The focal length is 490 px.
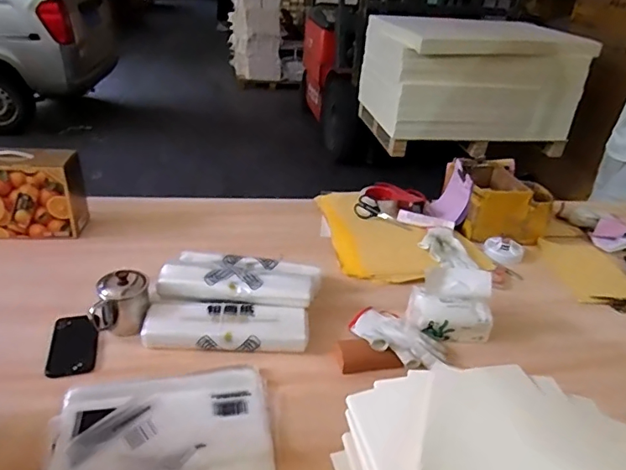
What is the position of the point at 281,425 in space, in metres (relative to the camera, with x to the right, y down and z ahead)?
(-0.048, 0.287, 0.744)

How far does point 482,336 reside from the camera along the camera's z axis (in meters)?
0.939

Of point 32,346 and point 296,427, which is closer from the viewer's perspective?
point 296,427

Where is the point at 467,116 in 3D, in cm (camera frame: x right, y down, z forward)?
(76.5, -58.6, 243.2)

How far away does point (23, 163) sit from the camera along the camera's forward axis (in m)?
1.042

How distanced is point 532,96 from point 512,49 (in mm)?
271

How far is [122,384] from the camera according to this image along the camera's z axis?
30.22 inches

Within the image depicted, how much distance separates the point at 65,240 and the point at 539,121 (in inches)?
86.61

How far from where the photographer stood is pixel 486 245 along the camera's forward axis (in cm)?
120.4

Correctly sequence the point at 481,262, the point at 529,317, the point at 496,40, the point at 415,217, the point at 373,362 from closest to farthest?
the point at 373,362
the point at 529,317
the point at 481,262
the point at 415,217
the point at 496,40

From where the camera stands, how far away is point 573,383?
2.759 ft

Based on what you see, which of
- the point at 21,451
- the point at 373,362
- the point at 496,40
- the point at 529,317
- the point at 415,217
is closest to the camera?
the point at 21,451

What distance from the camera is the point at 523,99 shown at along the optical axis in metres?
2.376

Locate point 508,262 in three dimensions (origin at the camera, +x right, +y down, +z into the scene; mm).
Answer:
(468, 65, 1180)

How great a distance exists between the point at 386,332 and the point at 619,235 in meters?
0.761

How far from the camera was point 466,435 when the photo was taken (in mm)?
586

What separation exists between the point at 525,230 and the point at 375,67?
5.182ft

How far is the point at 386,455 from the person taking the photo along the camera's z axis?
563 millimetres

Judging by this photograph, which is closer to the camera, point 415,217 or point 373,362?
point 373,362

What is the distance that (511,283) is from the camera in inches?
43.78

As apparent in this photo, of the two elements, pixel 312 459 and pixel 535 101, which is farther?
pixel 535 101

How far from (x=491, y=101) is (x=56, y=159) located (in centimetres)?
200.0

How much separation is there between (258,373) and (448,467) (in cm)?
35.9
